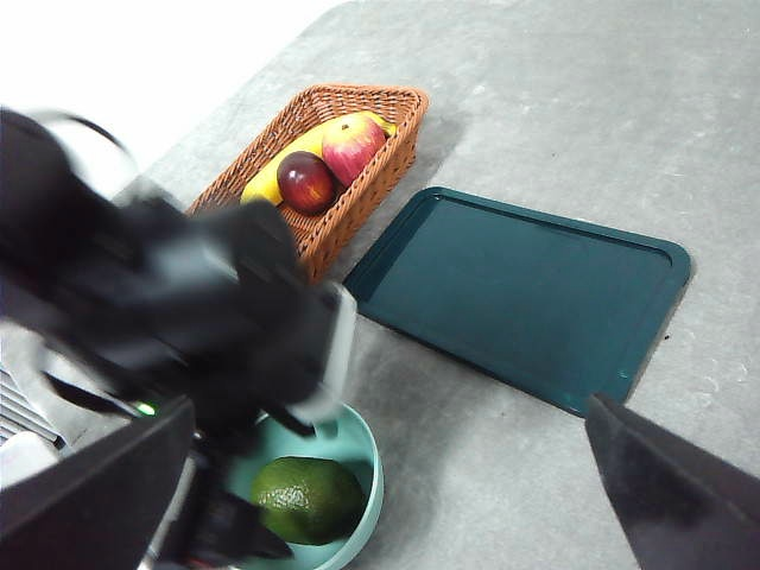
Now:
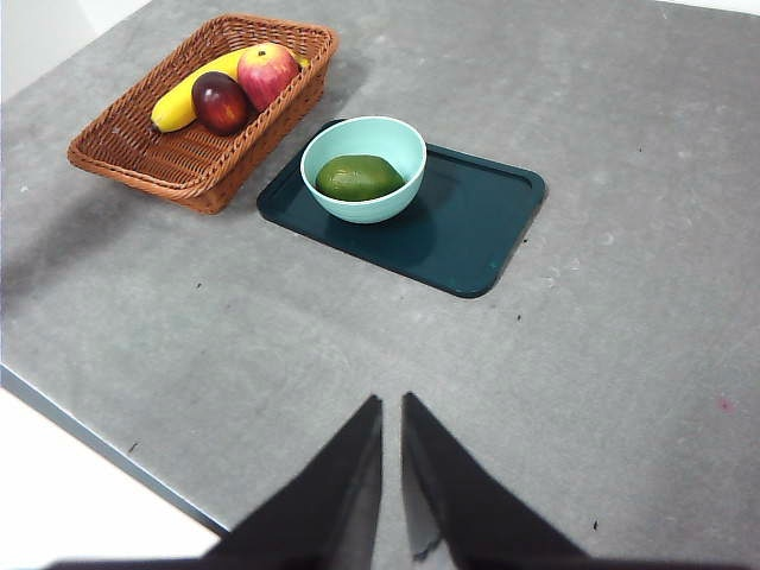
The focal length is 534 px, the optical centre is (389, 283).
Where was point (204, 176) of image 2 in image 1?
hidden
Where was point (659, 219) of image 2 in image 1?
out of view
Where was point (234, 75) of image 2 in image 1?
[319, 152]
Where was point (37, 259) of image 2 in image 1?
hidden
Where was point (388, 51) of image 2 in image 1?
[488, 102]
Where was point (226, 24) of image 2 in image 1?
[315, 95]
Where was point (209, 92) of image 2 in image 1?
[293, 174]
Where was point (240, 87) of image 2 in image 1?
[325, 164]
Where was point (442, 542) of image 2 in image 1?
on the gripper
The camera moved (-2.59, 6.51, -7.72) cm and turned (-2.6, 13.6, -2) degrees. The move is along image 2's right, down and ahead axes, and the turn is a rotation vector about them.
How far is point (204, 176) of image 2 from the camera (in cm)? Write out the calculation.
In image 1: hidden, so can't triangulate
Depth by eye ≈ 50.8 cm
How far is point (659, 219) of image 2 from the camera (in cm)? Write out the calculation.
In image 1: out of view, so can't triangulate
Depth by eye ≈ 49.5 cm
